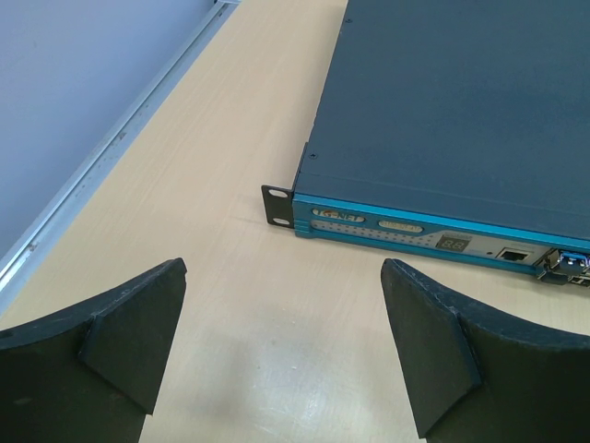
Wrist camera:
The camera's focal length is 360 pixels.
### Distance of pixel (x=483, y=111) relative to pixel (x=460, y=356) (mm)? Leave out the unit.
211

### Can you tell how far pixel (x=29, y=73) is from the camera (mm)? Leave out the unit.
268

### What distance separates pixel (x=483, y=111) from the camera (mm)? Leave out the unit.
240

